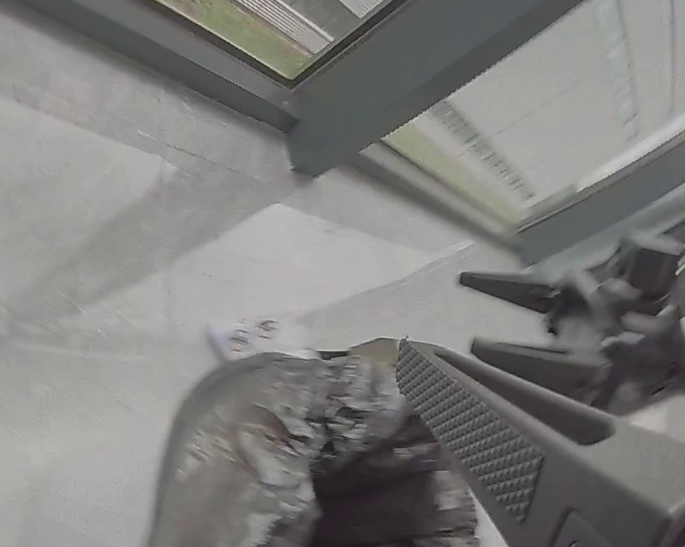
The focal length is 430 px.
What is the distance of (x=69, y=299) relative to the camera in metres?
0.319

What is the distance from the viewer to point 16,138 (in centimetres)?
29.7

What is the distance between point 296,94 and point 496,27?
327mm

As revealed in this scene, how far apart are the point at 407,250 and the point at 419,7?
0.501 meters

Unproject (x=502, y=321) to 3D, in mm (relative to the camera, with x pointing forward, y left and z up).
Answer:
(1409, -496, -161)

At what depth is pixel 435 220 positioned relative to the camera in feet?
3.866

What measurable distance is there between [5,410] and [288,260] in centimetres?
39.8

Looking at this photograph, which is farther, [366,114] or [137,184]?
[366,114]

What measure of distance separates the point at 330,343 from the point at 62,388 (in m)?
0.378

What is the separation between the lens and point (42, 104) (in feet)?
1.069

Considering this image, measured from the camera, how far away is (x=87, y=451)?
0.999ft

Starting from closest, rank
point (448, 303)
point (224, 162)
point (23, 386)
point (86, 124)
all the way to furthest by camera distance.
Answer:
point (23, 386) < point (86, 124) < point (224, 162) < point (448, 303)

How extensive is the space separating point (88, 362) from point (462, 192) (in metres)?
1.189

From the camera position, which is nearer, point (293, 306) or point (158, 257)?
point (158, 257)

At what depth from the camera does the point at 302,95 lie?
66.1cm

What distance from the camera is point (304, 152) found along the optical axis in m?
0.652

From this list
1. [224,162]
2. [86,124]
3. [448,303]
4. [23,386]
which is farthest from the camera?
[448,303]

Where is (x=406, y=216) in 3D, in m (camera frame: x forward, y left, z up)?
(1.013, -0.147, 0.125)

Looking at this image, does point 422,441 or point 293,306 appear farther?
point 293,306

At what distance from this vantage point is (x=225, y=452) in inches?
6.43

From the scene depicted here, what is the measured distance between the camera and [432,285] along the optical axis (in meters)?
1.002

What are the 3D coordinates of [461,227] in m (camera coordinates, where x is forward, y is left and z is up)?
(1.364, -0.366, 0.126)

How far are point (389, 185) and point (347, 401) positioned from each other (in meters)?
0.792
